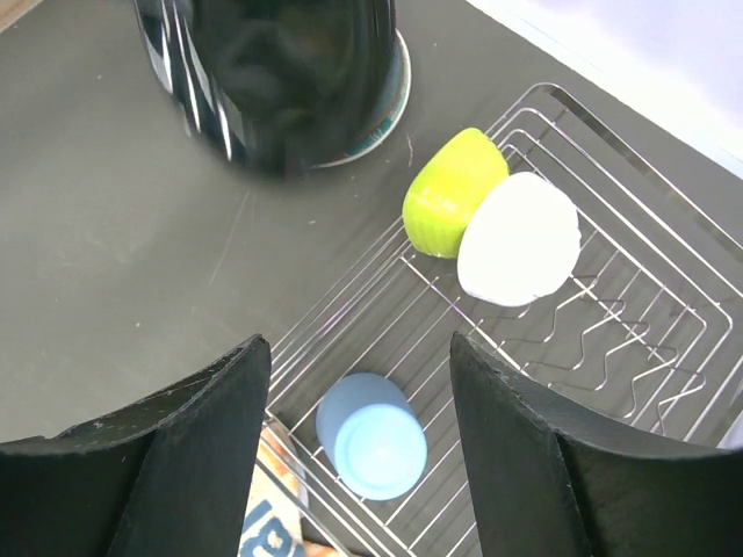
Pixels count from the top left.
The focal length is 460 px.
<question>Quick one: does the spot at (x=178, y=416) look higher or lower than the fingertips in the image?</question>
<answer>lower</answer>
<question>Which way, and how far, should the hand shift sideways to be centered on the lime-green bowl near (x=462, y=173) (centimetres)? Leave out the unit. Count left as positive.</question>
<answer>-7.2</answer>
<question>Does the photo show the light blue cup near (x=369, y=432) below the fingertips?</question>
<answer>yes</answer>
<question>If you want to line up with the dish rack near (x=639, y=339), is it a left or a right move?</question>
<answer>right</answer>
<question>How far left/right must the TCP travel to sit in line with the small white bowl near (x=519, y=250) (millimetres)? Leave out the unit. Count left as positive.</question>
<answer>-112</answer>
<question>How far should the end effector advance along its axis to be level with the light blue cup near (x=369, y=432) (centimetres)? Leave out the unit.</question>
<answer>3.3</answer>
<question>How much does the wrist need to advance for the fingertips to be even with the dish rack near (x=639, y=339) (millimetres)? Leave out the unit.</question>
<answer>177</answer>
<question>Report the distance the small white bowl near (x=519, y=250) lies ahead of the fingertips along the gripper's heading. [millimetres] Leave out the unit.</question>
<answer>149</answer>
